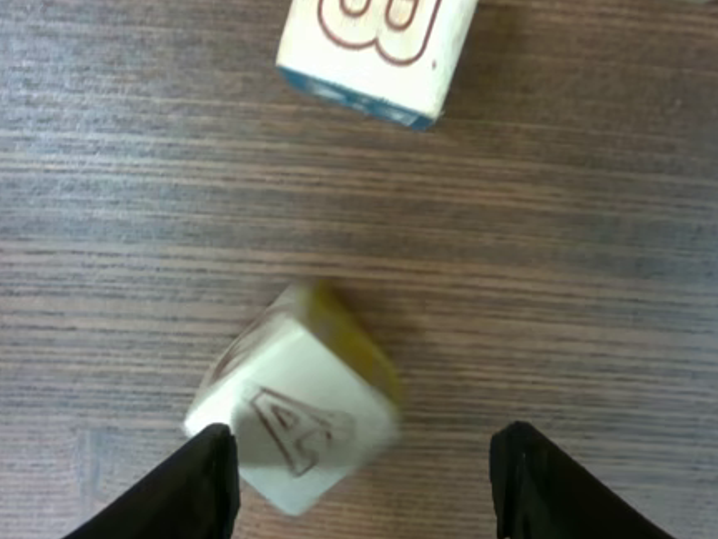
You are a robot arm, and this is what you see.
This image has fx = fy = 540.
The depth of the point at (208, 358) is 13.3 cm.
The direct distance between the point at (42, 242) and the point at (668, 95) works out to 14.8 cm.
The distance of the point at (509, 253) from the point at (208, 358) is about 7.6 cm.
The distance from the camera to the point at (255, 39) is 11.8 cm.
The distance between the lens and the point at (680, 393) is 13.1 cm.
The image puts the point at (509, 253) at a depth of 12.6 cm.
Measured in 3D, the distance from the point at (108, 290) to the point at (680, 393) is 14.2 cm.
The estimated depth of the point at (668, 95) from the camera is 11.8 cm.
